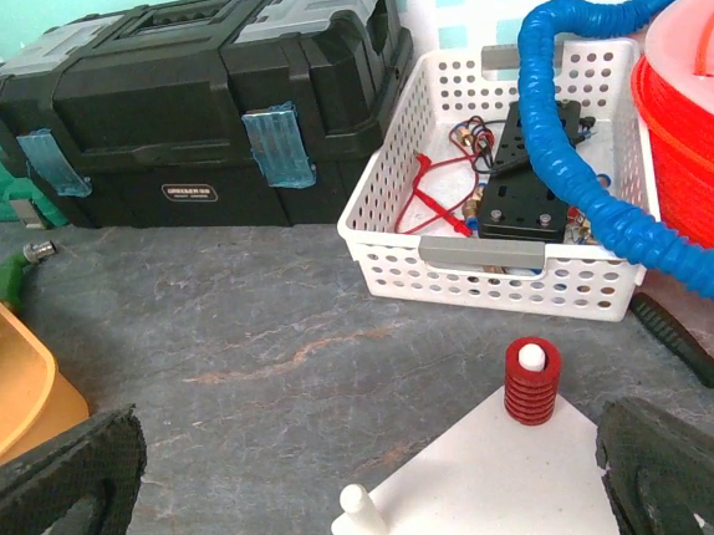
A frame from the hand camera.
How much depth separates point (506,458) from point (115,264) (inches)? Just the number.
8.9
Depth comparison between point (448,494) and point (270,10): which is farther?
point (270,10)
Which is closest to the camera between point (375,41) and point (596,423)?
point (596,423)
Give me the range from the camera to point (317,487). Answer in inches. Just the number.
12.1
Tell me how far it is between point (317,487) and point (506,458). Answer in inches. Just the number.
4.6
